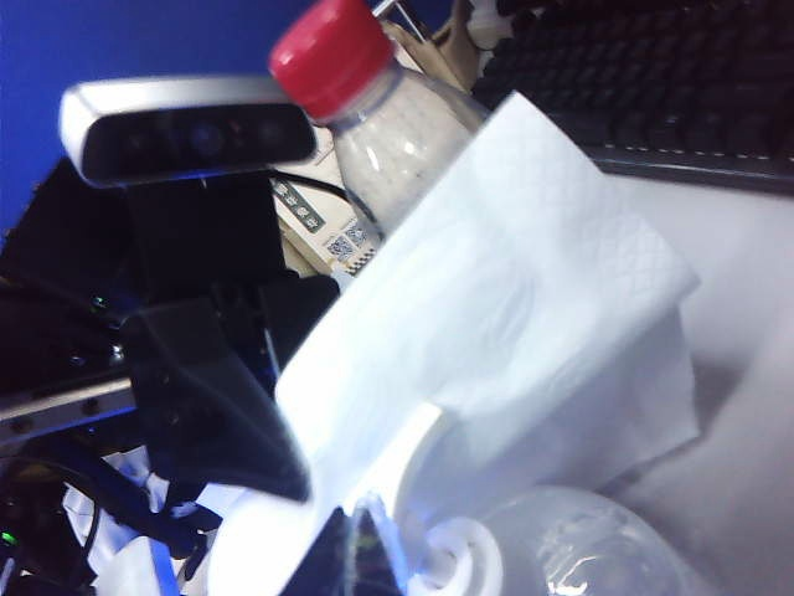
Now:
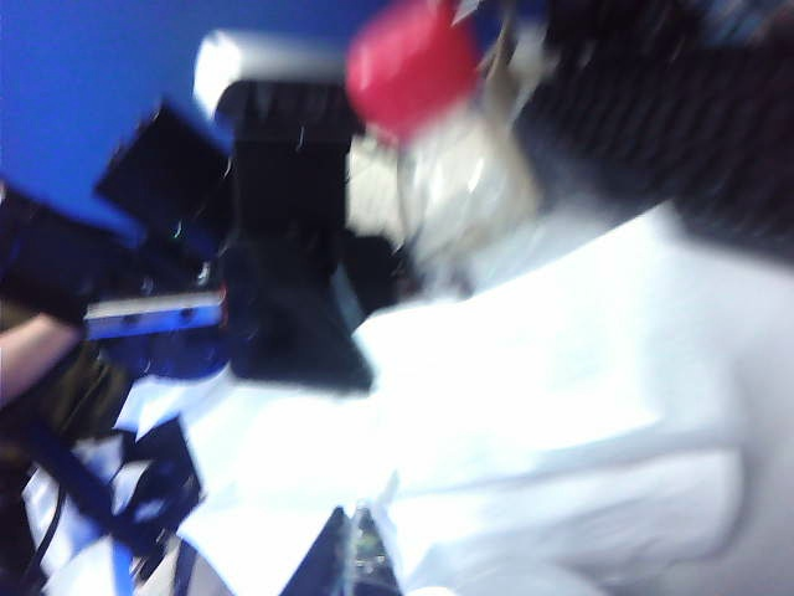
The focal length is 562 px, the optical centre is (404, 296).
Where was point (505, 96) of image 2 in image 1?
[470, 55]
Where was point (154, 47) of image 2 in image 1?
[117, 54]
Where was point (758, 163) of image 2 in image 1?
[709, 89]
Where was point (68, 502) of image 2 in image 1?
[106, 507]
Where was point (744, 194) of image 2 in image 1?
[698, 121]
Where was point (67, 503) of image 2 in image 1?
[105, 508]
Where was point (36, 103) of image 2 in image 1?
[12, 125]
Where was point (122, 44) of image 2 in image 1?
[85, 55]
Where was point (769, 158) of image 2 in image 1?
[719, 82]
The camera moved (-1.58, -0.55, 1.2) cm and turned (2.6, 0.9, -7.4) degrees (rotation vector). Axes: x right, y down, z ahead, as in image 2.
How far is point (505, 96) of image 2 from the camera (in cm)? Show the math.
Match in image 1: (470, 55)
Lens distortion: small
Without the rotation = (470, 55) rotated by (-2.6, -0.9, 7.4) degrees = (488, 95)
Parallax in x = 488 - 505 = -17 px
Pixels from centre = 488 - 404 = 84 px
Depth = (focal length · move right - pixels from centre · move ahead) / parallax = (562 · (-1.58) - 84 · 1.2) / (-17) = (-887.96 - 100.8) / (-17) = -988.76 / (-17) = 58.2 cm
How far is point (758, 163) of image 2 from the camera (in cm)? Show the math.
Match in image 1: (709, 89)
Lens distortion: small
Without the rotation = (709, 89) rotated by (-2.6, -0.9, 7.4) degrees = (715, 158)
Parallax in x = 715 - 758 = -43 px
Pixels from centre = 715 - 404 = 311 px
Depth = (focal length · move right - pixels from centre · move ahead) / parallax = (562 · (-1.58) - 311 · 1.2) / (-43) = (-887.96 - 373.2) / (-43) = -1261.16 / (-43) = 29.3 cm
